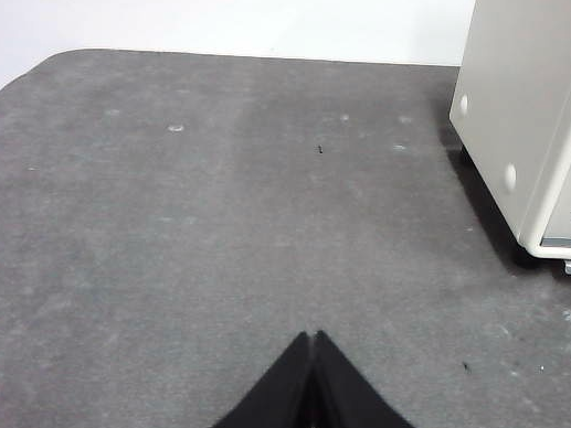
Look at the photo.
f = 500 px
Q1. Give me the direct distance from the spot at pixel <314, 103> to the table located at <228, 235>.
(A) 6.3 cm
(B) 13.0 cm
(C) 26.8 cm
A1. C

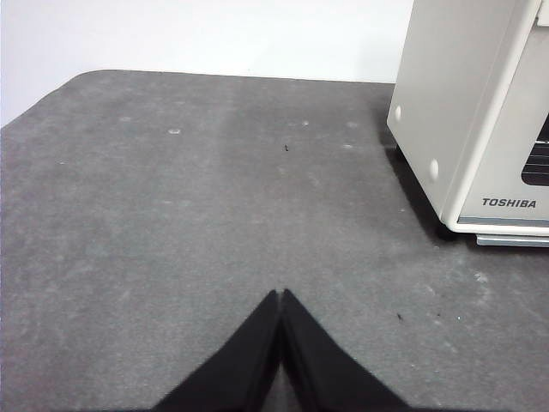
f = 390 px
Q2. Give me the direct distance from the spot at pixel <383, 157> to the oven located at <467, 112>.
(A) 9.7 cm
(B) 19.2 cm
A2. B

